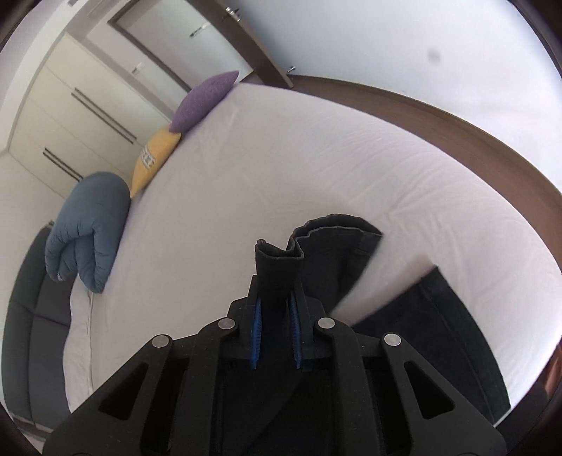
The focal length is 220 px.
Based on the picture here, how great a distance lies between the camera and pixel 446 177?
0.18 m

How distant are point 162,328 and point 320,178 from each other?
0.42 meters

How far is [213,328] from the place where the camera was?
0.249 ft

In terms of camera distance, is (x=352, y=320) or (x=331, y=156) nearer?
(x=352, y=320)

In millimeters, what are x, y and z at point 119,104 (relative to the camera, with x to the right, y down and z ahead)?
(-1501, -1171, 1356)

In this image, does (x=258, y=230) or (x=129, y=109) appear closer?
(x=258, y=230)

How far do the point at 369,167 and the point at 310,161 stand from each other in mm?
98

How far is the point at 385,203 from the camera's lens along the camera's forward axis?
21.7 centimetres

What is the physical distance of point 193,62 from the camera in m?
2.06

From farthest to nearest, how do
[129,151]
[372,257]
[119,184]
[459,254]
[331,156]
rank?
[129,151] → [119,184] → [331,156] → [372,257] → [459,254]

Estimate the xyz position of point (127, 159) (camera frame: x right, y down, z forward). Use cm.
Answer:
(-152.4, -70.2, 169.4)

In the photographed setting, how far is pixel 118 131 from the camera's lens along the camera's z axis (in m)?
1.50

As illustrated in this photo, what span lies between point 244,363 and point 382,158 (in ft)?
0.86

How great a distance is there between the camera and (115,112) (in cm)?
137.6

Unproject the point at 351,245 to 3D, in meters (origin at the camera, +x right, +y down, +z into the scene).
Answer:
(0.062, 0.014, 0.186)

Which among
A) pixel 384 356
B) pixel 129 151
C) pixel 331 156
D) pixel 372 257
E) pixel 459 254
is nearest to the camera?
pixel 384 356

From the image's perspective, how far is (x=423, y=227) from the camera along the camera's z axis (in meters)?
0.18

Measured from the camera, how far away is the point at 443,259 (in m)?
0.16

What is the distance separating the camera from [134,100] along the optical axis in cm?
141.7

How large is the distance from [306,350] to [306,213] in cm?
22.1

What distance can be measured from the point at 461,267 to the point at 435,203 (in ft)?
0.23

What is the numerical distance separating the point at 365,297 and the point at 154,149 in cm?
97.0

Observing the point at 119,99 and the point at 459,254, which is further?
the point at 119,99
